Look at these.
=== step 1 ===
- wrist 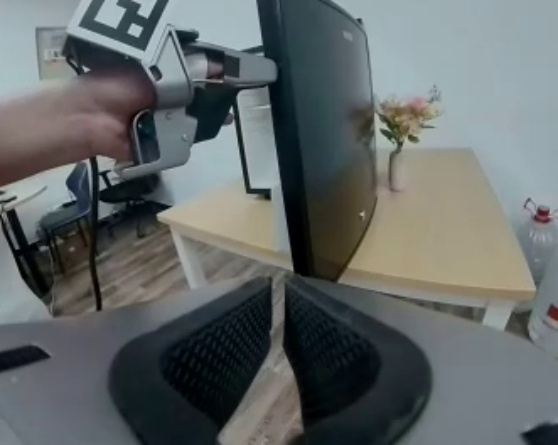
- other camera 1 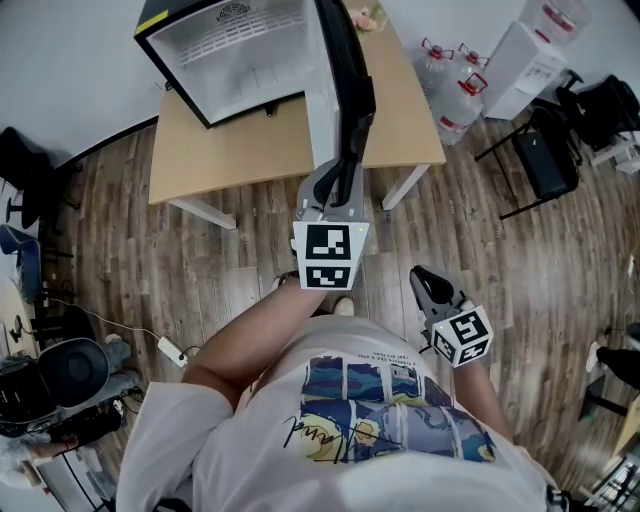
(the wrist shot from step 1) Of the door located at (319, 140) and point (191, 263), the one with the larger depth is point (191, 263).
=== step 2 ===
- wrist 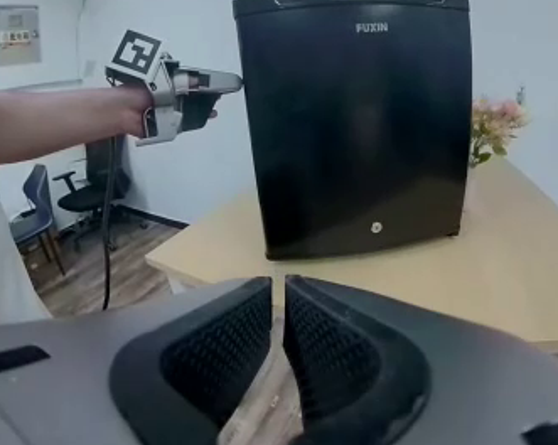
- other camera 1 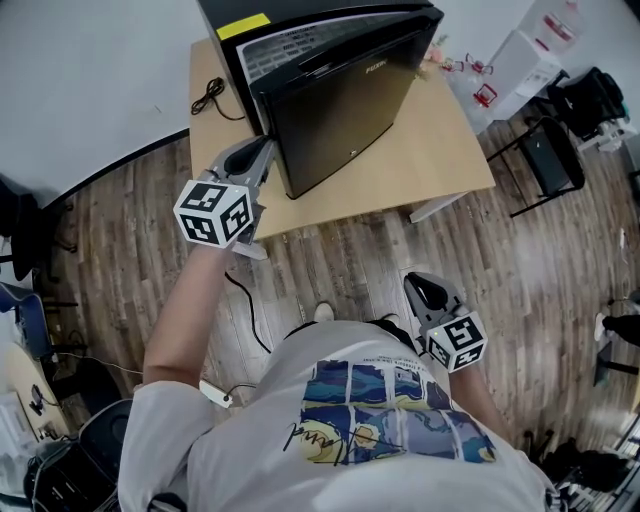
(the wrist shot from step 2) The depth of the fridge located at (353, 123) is 0.40 m.
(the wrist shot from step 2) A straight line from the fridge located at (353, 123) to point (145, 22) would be 1.89 m long.
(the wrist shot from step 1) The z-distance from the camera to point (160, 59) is 0.15 m.
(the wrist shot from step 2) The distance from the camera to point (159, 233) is 2.13 m.
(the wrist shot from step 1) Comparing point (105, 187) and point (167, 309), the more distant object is point (105, 187).
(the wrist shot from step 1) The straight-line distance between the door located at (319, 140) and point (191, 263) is 0.76 m.
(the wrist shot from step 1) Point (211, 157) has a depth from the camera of 2.02 m.
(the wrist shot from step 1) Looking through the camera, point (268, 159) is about 0.79 m away.
